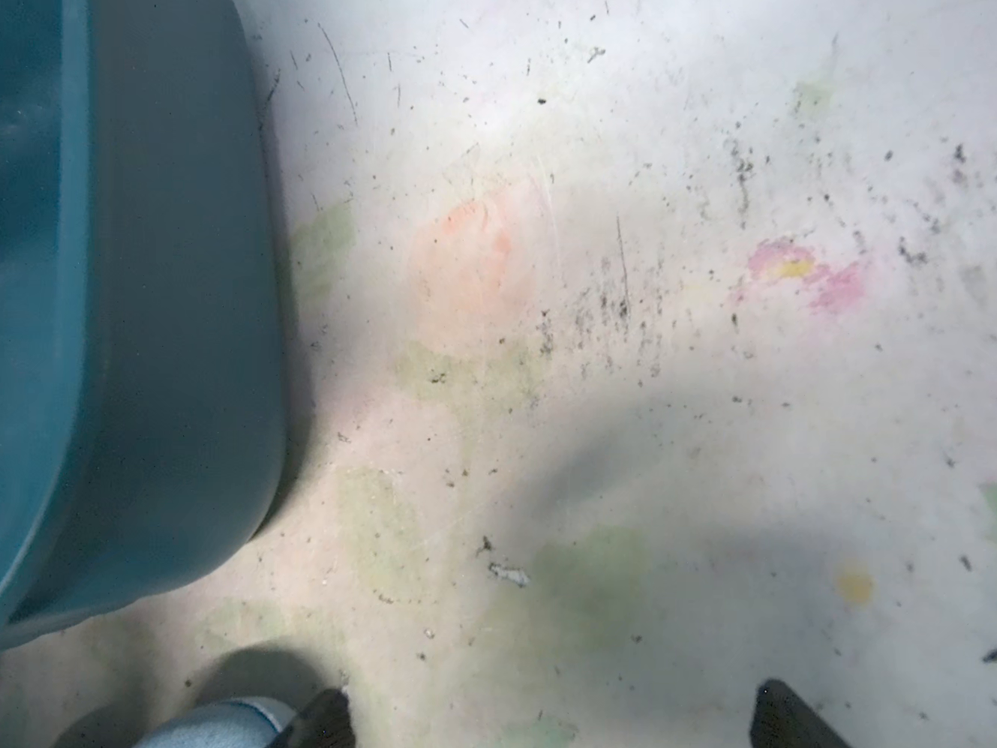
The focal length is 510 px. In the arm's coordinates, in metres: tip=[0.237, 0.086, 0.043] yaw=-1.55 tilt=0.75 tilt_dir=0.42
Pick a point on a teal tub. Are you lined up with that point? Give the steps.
Teal tub: at (34, 86)
Going straight down, the gripper lands at: (583, 661)
Error right in the picture ~ -0.244 m
Error up in the picture ~ 0.208 m
Picture right, in the arm's axes = (cos(yaw), sin(yaw)) = (cos(-1.55), sin(-1.55)) = (0.021, -1.000)
Picture up, in the arm's axes = (-sin(yaw), cos(yaw)) = (1.000, 0.021)
Move = error right * picture right + error up * picture up = -0.244 * (0.021, -1.000) + 0.208 * (1.000, 0.021) = (0.203, 0.248) m
Target = tip + move = (0.237, 0.086) + (0.203, 0.248) = (0.440, 0.334) m
Length of the move = sqrt(0.203**2 + 0.248**2) = 0.320 m
Lined up (within 0.02 m)? 0.320 >= 0.02, so no
